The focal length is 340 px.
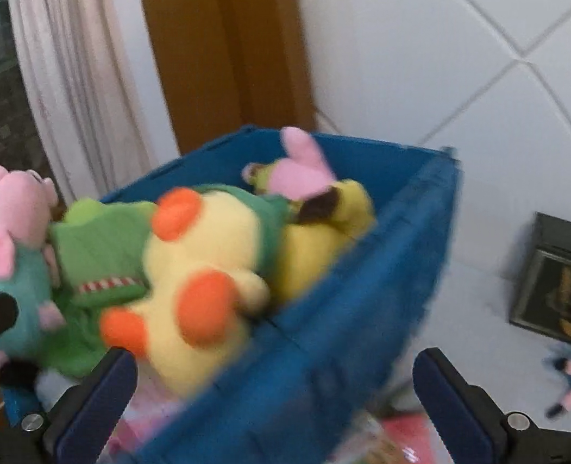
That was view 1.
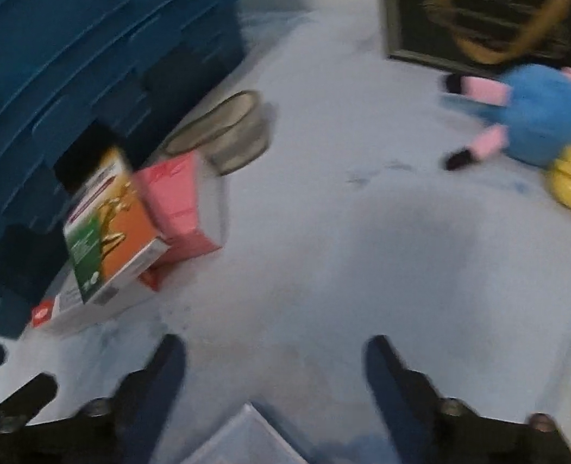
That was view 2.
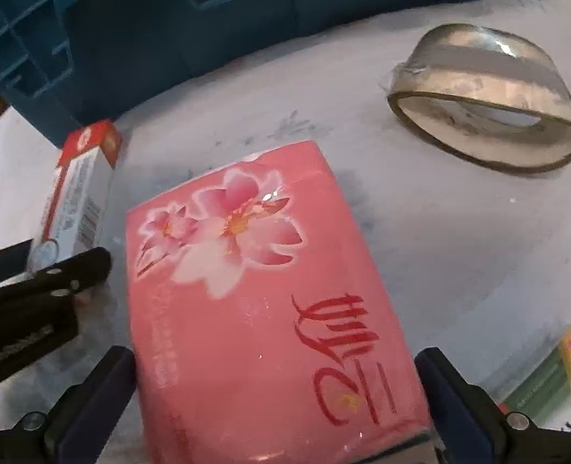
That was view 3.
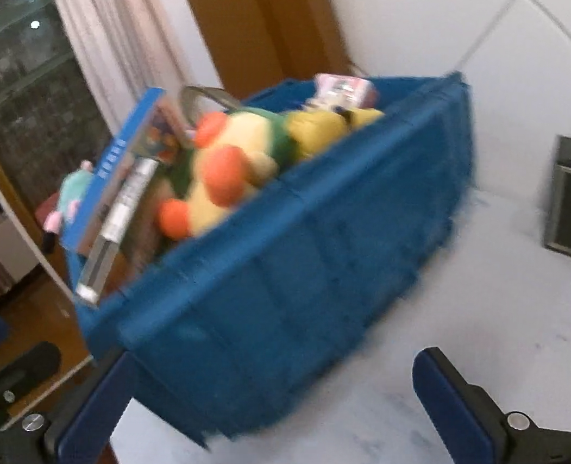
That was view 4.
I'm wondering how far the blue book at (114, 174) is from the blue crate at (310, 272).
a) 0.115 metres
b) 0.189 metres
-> b
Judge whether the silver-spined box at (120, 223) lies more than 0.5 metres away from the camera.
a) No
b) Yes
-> a
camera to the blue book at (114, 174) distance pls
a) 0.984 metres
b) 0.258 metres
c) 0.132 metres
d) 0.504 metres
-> b
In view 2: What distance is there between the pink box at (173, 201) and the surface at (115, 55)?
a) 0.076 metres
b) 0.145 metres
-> b
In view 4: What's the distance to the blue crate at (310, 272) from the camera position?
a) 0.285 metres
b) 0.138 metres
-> a
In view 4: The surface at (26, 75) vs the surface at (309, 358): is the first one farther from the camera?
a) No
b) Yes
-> b
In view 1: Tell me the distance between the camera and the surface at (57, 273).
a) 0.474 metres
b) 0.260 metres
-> b
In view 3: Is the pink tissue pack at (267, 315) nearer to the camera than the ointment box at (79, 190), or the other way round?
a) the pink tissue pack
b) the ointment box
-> a
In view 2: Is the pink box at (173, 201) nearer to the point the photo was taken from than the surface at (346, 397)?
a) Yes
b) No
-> b
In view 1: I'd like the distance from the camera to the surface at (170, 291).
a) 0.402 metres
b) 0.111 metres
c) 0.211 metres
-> c
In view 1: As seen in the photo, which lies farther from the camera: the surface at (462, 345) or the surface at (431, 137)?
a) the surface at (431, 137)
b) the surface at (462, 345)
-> a
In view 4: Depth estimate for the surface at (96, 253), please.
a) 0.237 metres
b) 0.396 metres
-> a
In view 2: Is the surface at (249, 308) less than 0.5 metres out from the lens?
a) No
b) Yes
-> b
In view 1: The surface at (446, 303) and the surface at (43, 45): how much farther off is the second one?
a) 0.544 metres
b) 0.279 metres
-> b
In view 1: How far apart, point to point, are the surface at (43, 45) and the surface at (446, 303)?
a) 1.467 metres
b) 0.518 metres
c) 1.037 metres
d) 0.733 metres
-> a
